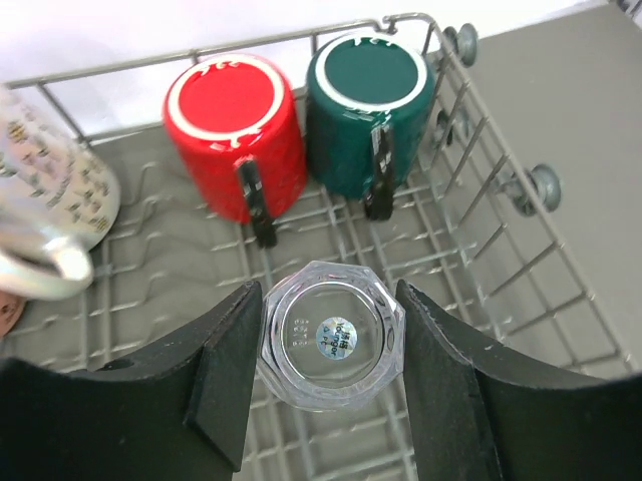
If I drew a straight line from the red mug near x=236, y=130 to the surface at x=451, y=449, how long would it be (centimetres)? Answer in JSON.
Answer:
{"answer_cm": 20.2}
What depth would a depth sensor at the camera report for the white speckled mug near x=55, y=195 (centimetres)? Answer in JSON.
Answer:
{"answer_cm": 23.6}
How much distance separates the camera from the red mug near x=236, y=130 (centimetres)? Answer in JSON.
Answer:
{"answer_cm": 23.1}
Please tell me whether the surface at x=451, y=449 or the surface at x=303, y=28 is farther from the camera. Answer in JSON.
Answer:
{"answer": "surface at x=303, y=28"}
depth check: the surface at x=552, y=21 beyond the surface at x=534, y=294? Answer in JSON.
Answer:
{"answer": true}
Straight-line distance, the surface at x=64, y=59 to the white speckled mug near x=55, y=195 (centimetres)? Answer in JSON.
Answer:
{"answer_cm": 13.0}
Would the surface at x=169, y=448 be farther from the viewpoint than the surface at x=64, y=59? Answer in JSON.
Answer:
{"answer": false}
